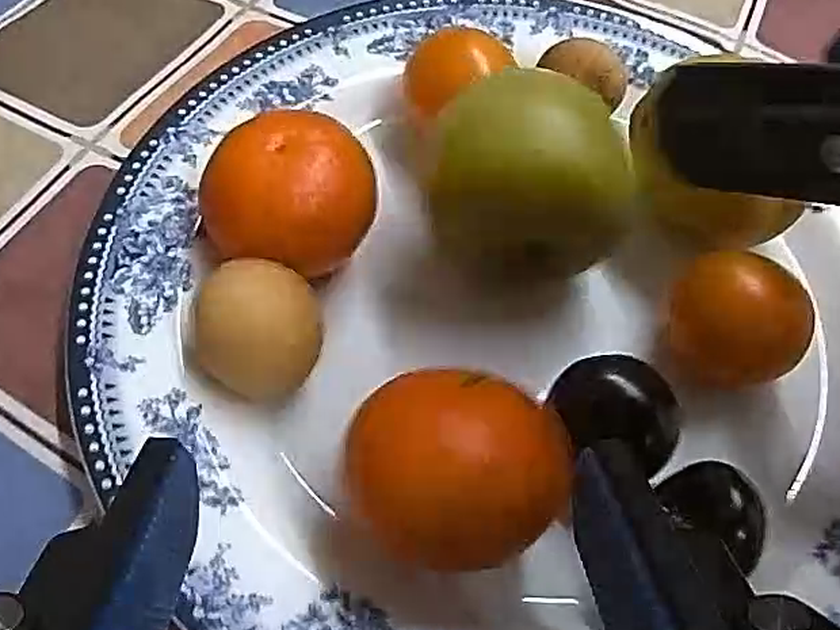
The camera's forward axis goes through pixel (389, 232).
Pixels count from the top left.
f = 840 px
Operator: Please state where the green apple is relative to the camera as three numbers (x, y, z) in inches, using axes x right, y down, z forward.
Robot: (1.1, -0.6, 6.2)
